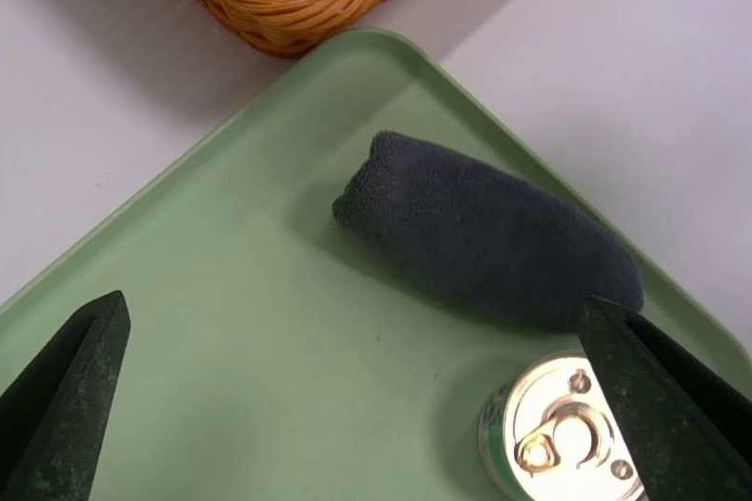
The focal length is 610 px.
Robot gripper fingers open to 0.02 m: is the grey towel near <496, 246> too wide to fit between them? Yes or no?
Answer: Yes
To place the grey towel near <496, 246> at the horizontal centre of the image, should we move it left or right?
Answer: Left
